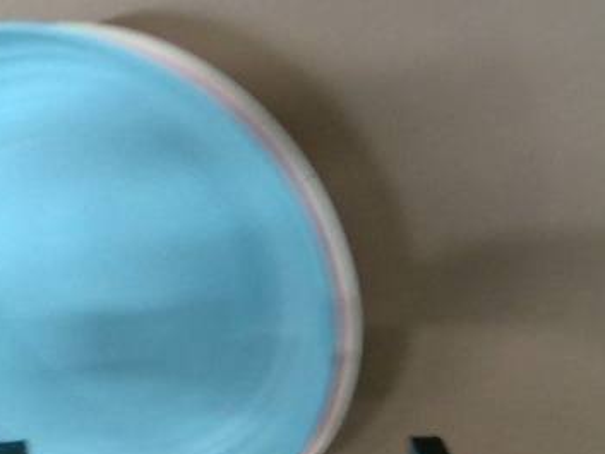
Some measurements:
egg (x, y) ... Not in frame.
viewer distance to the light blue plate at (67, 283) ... 249 mm.
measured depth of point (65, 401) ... 265 mm.
